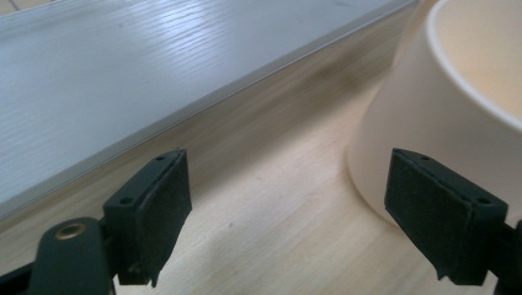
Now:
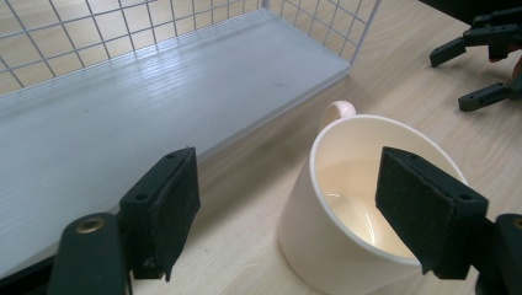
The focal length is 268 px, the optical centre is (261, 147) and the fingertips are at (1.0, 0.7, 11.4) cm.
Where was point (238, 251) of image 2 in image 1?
[297, 181]
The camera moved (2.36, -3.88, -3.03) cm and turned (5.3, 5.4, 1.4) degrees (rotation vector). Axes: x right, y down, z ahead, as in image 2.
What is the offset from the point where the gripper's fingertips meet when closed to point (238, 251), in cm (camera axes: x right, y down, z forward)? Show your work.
In image 1: (297, 181)
Lens distortion: small
With the camera's turn undone = (297, 181) rotated by (-5.3, -5.4, -1.4) degrees = (273, 206)
Parallax in y = 206 − 251 = -45 px
Pixels from centre = 206 − 147 = 59 px
Depth = (focal length × move down − pixels from centre × move ahead) / parallax = (268 × (-3.88) − 59 × (-3.03)) / (-45) = (-1039.84 − (-178.77)) / (-45) = -861.07 / (-45) = 19.1 cm
Right of the camera = (x − centre x) × depth / focal length = (238 − 261) × 19.1 / 268 = -1.6 cm
Down from the camera = (y − centre y) × depth / focal length = (251 − 147) × 19.1 / 268 = 7.4 cm
Offset = (right, down, depth) − fingertips = (-1.6, 7.4, 19.1) − (1.0, 0.7, 11.4) = (-2.6, 6.7, 7.7) cm
Between the fingers? no
